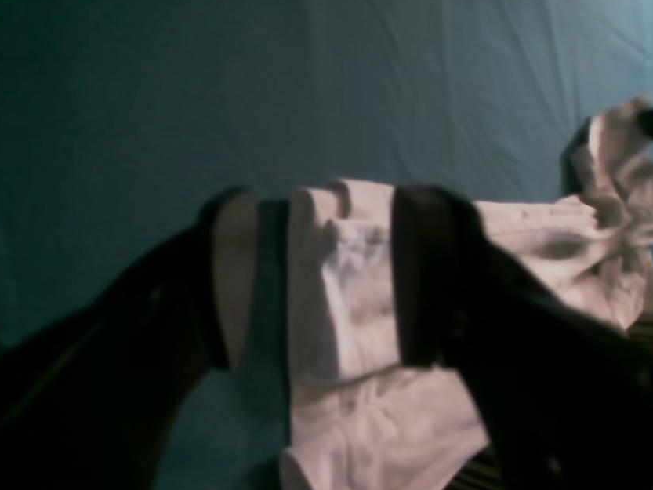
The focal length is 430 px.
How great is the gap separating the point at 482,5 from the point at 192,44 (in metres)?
0.266

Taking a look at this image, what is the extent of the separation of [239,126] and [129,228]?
6.8 centimetres

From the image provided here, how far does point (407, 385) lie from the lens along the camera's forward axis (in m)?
0.259

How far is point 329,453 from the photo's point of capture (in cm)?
20.0

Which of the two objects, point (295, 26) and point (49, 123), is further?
point (295, 26)

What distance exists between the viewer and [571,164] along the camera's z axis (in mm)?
469

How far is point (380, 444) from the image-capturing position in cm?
22.1

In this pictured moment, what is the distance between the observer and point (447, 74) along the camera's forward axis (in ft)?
1.008

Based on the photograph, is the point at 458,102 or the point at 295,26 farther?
the point at 458,102

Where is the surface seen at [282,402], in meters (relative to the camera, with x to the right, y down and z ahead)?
(-0.021, 0.077, 0.206)

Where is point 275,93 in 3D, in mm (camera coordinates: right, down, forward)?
(-25, -74, 212)

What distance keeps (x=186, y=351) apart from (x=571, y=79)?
53.9 centimetres

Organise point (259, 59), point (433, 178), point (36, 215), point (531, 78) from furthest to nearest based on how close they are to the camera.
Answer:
point (531, 78) > point (433, 178) > point (259, 59) > point (36, 215)

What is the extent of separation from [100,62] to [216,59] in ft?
0.161

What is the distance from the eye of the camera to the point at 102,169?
161 mm

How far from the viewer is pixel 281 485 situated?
20.4 centimetres

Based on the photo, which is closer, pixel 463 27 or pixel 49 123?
pixel 49 123

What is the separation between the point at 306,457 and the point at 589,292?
0.405 metres

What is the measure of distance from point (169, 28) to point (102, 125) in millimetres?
52

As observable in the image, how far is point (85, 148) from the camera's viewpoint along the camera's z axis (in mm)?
158

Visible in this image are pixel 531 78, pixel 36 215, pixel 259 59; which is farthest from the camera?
pixel 531 78

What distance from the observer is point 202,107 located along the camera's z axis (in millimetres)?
188

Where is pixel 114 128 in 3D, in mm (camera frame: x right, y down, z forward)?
(-81, -44, 165)
